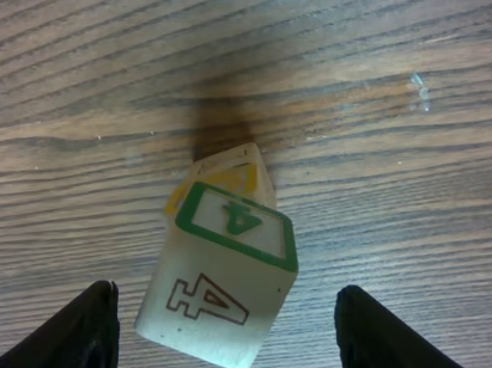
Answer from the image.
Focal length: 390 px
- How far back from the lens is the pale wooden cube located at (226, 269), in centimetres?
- 8.2cm.
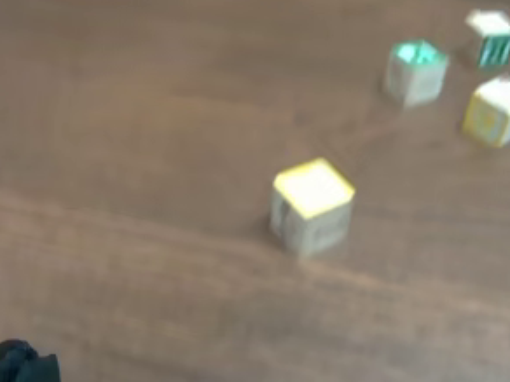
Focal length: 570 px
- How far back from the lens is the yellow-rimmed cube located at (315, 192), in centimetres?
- 27.3cm.
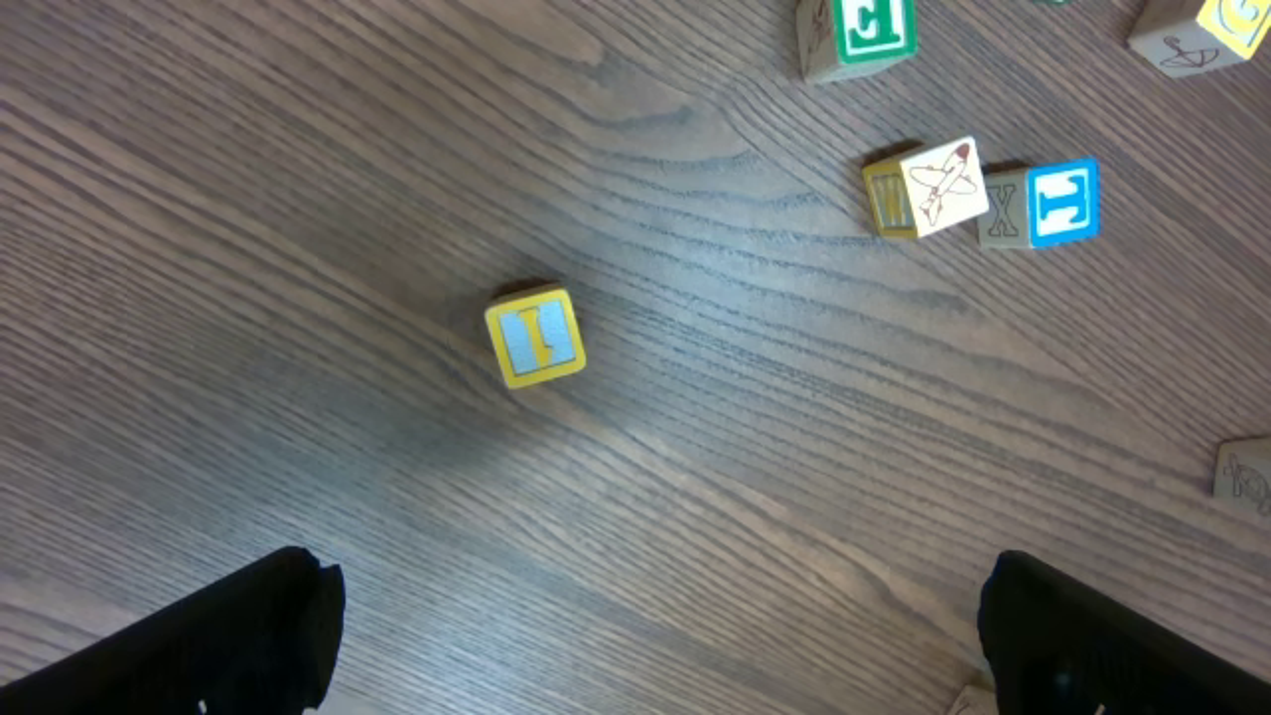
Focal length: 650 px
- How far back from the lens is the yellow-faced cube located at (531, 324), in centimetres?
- 22.4cm.
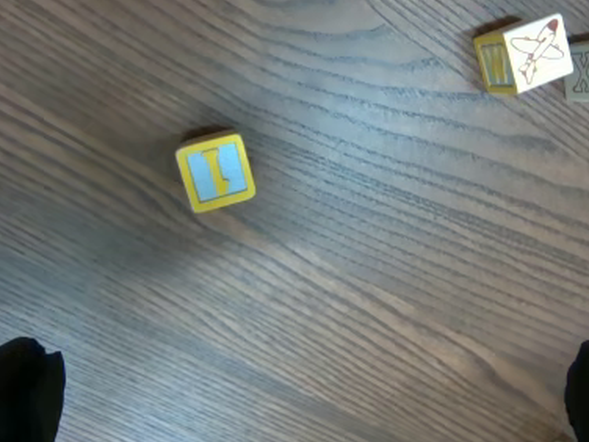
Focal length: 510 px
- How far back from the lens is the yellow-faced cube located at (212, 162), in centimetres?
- 22.4cm.
